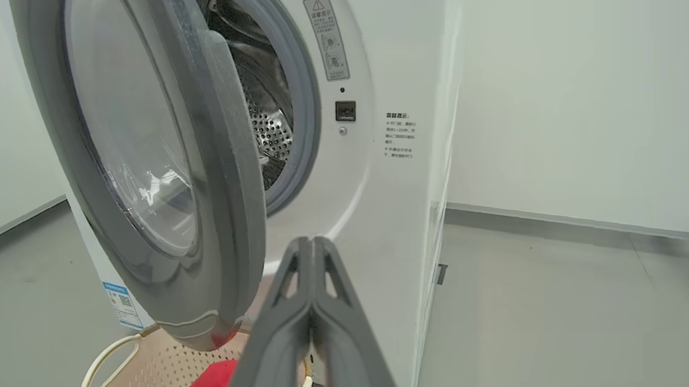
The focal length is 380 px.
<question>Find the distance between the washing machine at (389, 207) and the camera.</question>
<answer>about 43.4 centimetres</answer>
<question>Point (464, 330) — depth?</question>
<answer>about 74.9 centimetres</answer>
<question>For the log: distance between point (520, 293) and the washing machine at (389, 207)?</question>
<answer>about 56.6 centimetres</answer>
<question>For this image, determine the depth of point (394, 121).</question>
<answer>about 39.9 centimetres</answer>
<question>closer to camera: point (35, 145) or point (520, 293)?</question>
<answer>point (520, 293)</answer>
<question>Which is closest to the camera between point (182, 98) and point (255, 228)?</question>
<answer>point (182, 98)</answer>
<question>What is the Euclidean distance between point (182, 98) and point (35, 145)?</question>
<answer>about 115.8 centimetres</answer>
